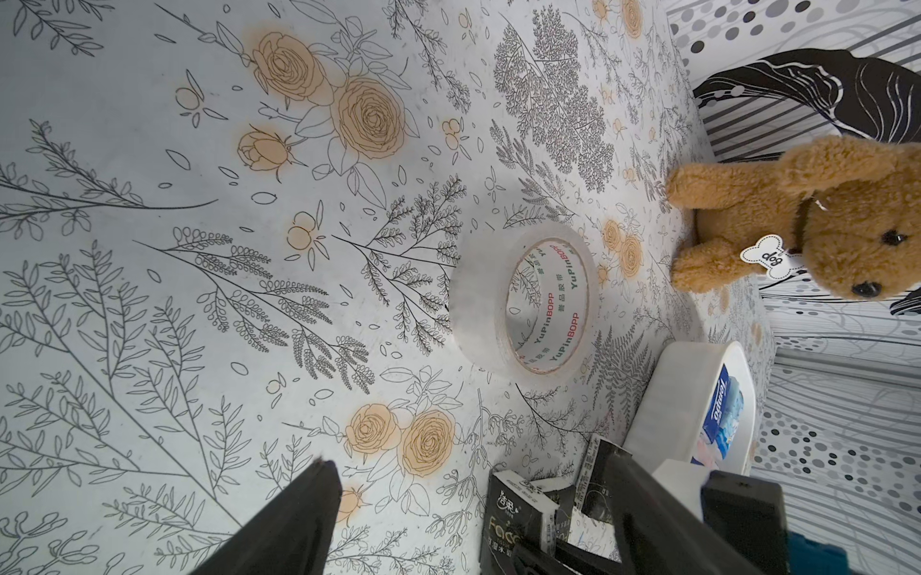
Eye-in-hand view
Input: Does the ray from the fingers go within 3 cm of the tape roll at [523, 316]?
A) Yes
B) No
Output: B
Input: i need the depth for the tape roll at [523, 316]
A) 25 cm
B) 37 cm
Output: A
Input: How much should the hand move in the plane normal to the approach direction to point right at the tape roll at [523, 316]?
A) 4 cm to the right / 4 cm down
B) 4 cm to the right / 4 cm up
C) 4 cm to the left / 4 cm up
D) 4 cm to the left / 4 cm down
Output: A
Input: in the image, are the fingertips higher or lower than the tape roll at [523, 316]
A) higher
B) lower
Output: B
